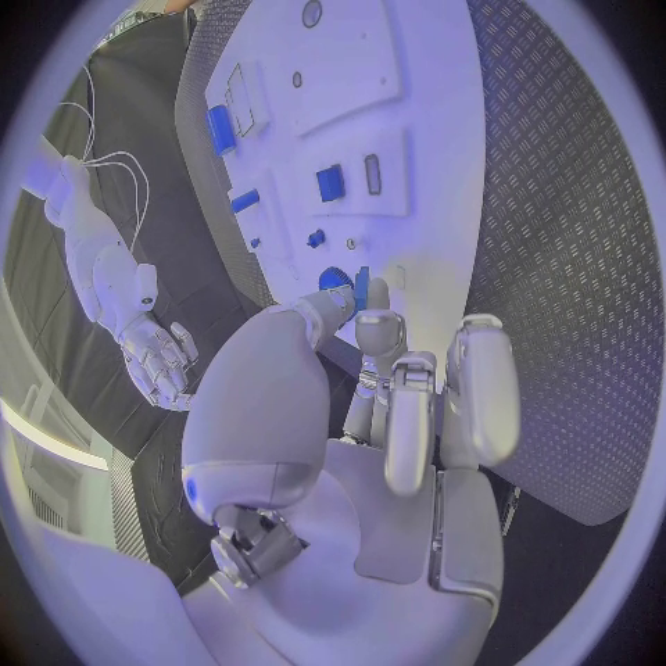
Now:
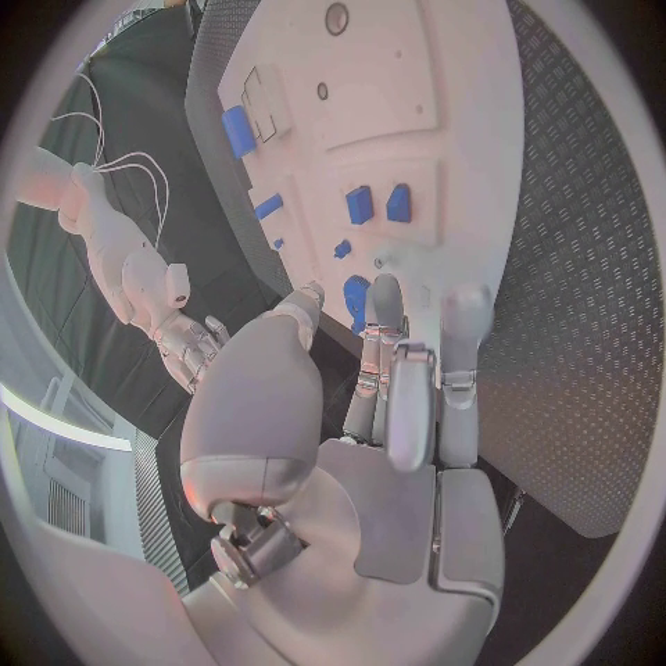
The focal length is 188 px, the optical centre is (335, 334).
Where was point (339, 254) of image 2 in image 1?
[312, 243]
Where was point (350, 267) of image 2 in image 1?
[324, 257]
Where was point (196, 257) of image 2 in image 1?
[177, 269]
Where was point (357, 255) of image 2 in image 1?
[331, 243]
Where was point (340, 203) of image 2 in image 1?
[313, 187]
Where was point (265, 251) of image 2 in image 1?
[243, 255]
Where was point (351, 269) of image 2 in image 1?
[326, 260]
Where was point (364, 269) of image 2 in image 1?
[339, 258]
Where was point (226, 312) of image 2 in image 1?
[206, 328]
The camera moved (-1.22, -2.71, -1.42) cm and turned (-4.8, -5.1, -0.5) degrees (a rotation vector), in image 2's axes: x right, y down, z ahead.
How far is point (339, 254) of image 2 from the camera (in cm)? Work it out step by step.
Same point in image 1: (312, 243)
Lens distortion: too large to triangulate
Depth ≈ 20.8 cm
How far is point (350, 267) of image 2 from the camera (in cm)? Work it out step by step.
Same point in image 1: (324, 257)
Lens distortion: too large to triangulate
Depth ≈ 23.1 cm
